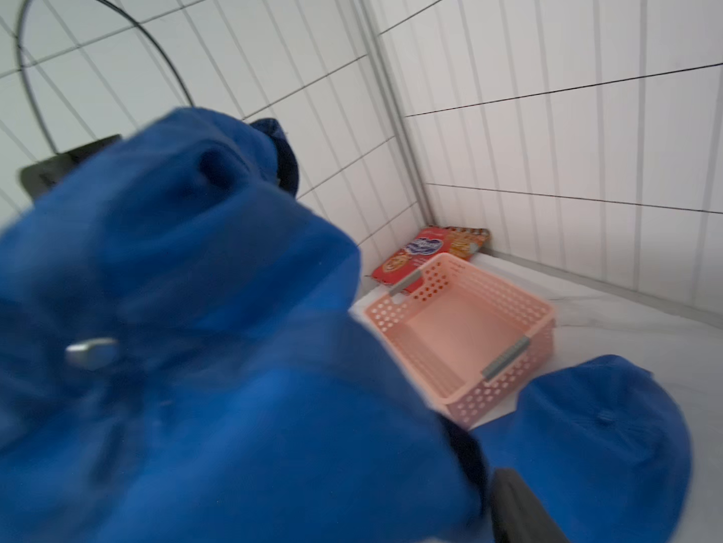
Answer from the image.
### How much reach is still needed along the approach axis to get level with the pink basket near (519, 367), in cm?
32.9

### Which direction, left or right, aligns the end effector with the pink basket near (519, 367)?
right

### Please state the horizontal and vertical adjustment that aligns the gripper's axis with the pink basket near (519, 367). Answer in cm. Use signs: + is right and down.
16.3, 21.8

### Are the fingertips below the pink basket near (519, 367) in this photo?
yes

